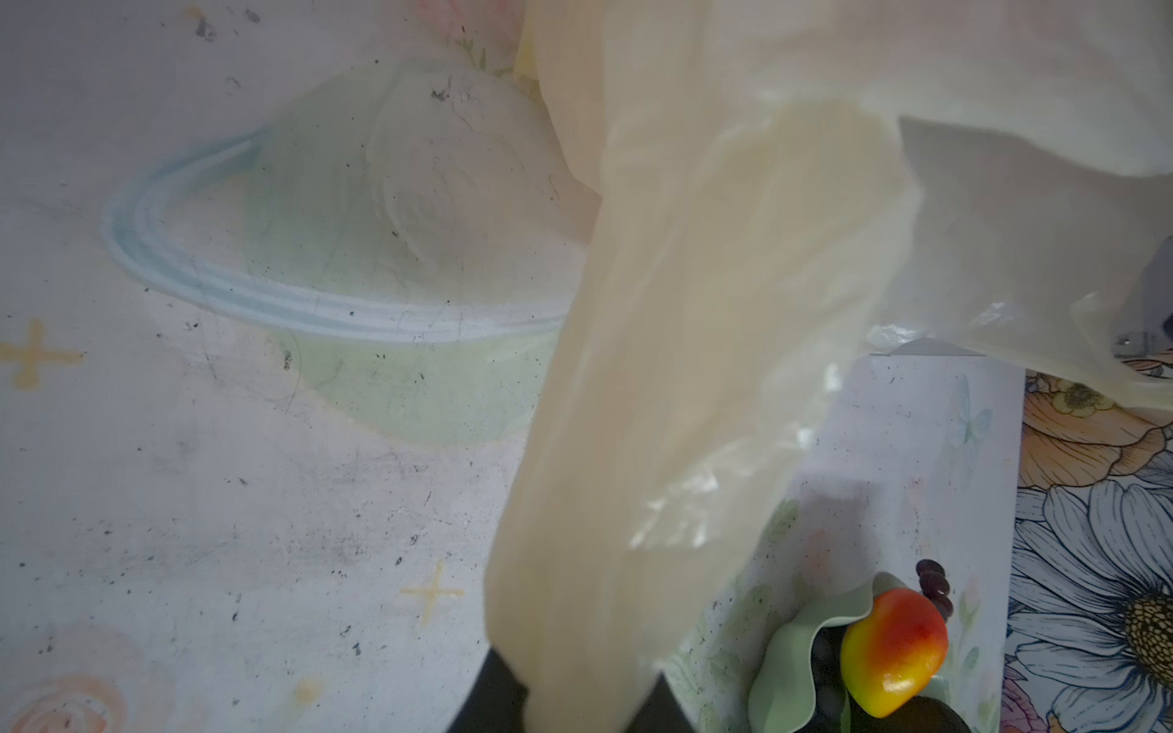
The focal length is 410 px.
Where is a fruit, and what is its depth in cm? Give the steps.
Pixel: (894, 650)
Opposite edges: (851, 695), (934, 605)
Size in the image = sqrt((934 - 851)^2 + (695 - 605)^2) = 122 px
Actual size ≈ 8.0 cm
Distance = focal length * actual size / size in the image = 410 * 8.0 / 122 = 26.9 cm
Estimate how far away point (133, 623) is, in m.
0.168
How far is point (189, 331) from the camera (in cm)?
17.5
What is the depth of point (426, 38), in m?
0.218
